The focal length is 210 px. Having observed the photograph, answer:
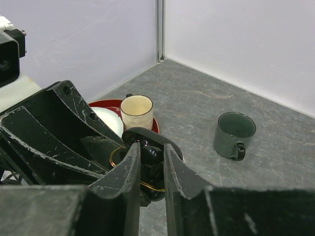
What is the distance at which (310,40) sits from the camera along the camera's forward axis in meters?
0.577

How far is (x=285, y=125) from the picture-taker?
2.029 ft

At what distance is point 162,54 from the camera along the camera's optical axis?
96.7 cm

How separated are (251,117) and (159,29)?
1.725 ft

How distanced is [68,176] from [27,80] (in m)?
0.092

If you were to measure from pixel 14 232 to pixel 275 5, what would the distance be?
0.743 meters

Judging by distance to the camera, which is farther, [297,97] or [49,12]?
[297,97]

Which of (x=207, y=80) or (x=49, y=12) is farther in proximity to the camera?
(x=207, y=80)

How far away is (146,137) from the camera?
16.2cm

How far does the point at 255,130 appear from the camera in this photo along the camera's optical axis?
0.487 metres

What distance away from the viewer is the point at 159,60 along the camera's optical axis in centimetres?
95.2

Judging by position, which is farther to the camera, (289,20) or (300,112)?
(300,112)

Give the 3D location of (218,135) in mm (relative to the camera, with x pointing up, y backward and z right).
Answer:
(-44, -513, 150)

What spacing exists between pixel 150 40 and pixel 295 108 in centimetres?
61.0

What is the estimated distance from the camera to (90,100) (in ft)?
2.606

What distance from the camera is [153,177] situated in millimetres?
151

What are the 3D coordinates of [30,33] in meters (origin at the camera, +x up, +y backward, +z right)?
(0.223, -0.540, -0.332)
